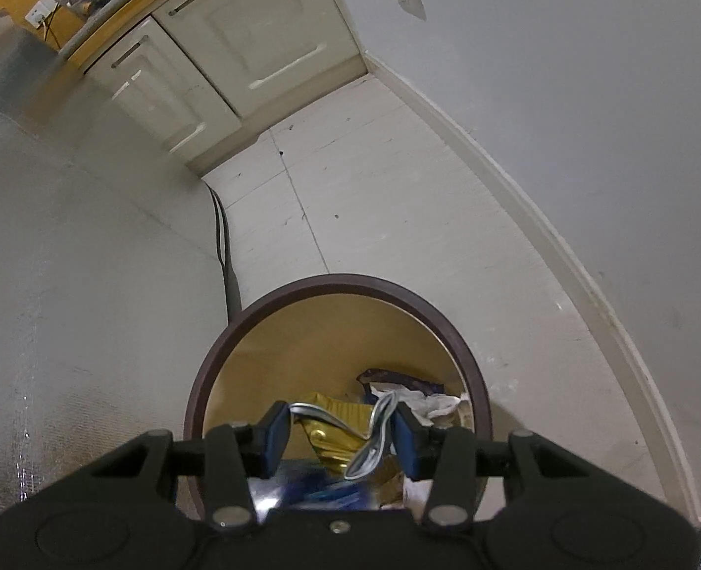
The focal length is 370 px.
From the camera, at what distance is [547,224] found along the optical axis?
0.452 metres

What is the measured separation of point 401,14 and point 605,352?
0.595 meters

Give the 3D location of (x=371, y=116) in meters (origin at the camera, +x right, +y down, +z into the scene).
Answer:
(0.049, -0.392, 0.790)

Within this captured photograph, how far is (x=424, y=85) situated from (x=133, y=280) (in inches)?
23.57

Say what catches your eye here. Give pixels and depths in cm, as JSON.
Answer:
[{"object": "baseboard", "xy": [558, 253], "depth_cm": 45.0}]

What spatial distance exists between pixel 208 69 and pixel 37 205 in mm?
560

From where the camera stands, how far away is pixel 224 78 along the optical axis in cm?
75.0

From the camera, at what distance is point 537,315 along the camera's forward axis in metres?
0.475

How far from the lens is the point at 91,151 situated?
1.546 ft

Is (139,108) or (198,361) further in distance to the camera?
(139,108)

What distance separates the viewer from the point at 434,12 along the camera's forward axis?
1.272 feet

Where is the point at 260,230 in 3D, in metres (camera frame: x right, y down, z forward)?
(-0.187, -0.116, 0.751)

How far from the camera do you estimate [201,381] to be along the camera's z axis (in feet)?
0.973

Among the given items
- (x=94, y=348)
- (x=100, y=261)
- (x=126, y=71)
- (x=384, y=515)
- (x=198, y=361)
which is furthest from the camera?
(x=126, y=71)

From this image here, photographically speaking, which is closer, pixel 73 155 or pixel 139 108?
pixel 73 155

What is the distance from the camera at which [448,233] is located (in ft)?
1.921

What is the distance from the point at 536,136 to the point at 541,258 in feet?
0.673

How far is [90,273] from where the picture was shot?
1.251 ft
